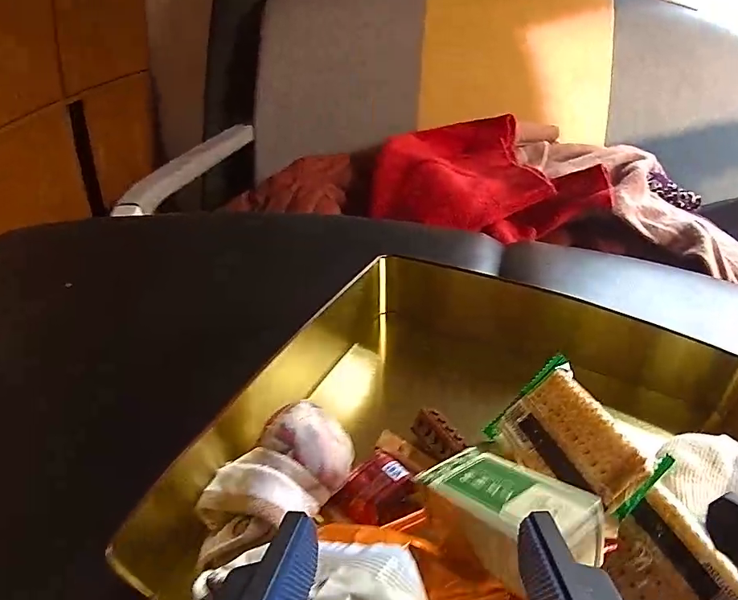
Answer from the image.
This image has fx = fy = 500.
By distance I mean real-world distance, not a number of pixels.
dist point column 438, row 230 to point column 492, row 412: 27.7 cm
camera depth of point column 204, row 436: 22.0 cm
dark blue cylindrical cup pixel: Can't see any dark blue cylindrical cup
